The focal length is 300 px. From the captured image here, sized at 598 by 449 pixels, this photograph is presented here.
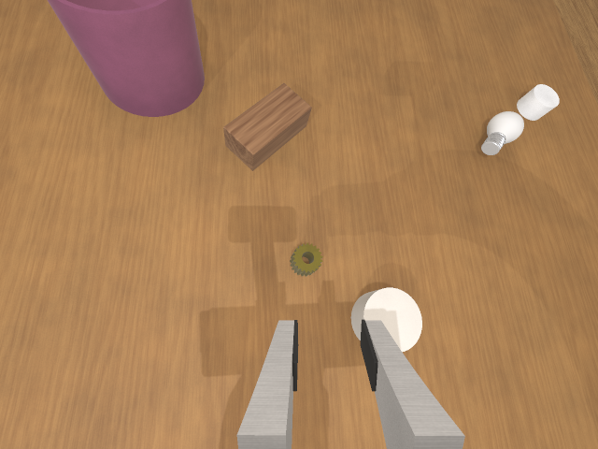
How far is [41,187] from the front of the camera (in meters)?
0.234

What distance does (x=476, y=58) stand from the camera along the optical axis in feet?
1.193

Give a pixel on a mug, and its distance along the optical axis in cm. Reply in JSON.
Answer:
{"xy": [138, 50], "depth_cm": 20.6}

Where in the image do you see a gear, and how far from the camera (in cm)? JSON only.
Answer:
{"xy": [310, 255], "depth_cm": 23.9}

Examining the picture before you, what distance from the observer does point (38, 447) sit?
18.5 cm

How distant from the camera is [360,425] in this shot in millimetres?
218

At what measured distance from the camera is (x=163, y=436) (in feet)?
0.645

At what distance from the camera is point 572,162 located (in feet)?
1.099

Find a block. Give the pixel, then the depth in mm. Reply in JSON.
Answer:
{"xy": [266, 126], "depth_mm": 250}

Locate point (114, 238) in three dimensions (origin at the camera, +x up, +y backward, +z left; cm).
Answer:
(-1.1, -23.0, 14.2)

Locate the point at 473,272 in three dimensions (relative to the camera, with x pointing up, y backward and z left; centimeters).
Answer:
(-4.4, -27.1, -15.8)

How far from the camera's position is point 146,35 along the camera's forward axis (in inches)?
7.82

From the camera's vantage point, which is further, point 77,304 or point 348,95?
point 348,95

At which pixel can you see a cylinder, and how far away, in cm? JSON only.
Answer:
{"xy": [391, 314], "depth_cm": 21.9}

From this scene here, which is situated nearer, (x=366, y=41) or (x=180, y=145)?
(x=180, y=145)

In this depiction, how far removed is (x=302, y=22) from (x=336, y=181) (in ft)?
0.648

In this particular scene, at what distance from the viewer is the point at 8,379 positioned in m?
0.193

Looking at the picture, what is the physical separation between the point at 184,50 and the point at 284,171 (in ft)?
0.400

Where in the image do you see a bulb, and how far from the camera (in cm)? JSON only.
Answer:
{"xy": [502, 131], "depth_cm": 29.8}

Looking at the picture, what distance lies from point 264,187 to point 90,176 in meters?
0.141

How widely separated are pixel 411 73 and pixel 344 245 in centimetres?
22.3

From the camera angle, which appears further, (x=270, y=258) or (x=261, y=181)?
(x=261, y=181)
